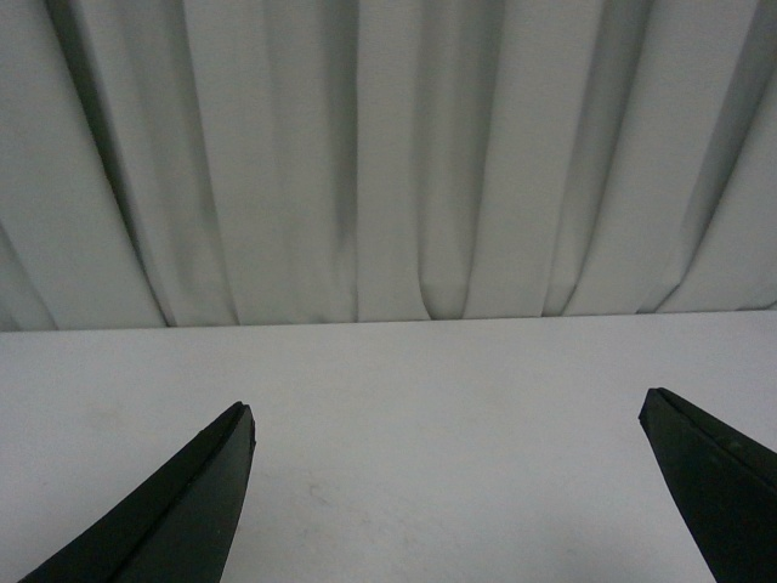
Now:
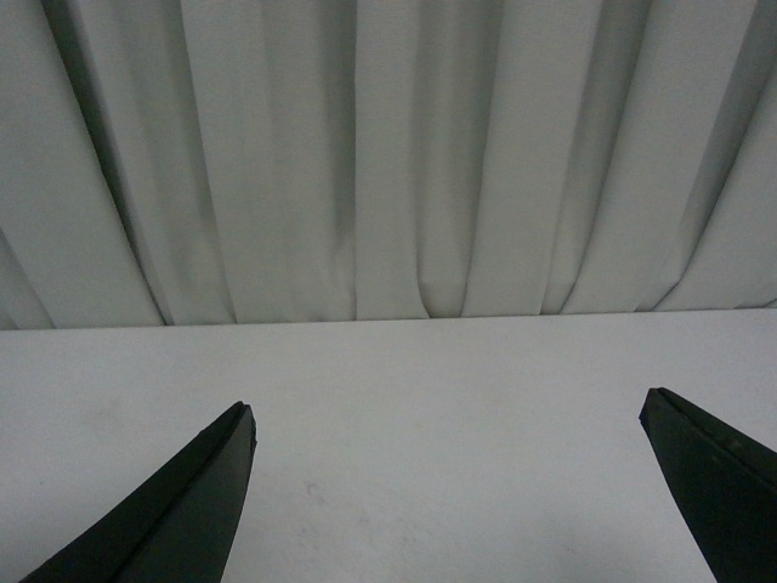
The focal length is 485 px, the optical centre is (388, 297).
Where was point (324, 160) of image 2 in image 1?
[326, 162]
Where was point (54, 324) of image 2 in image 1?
[56, 326]
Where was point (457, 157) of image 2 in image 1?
[458, 159]
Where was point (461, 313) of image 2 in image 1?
[463, 315]
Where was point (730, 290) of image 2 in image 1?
[731, 293]
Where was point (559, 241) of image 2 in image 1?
[560, 243]
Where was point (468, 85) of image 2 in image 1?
[469, 88]
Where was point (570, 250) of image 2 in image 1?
[571, 252]
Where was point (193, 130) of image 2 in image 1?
[196, 132]
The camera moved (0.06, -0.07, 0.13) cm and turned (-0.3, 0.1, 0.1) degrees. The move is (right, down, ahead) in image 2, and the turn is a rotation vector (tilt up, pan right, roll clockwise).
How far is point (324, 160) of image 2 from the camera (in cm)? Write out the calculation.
Match in image 1: (326, 162)
Lens distortion: small
With the camera's turn undone = (326, 162) rotated by (0.3, -0.1, -0.1) degrees = (325, 159)
Disparity in x = 325 - 324 = 1 px, too small to triangulate
Depth by eye: about 46.1 cm
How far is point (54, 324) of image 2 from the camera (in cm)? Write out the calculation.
Match in image 1: (56, 326)
Lens distortion: small
With the camera's turn undone = (56, 326) rotated by (0.3, -0.1, -0.1) degrees = (55, 324)
Disparity in x = 55 - 54 = 1 px, too small to triangulate
Depth by eye: about 57.7 cm
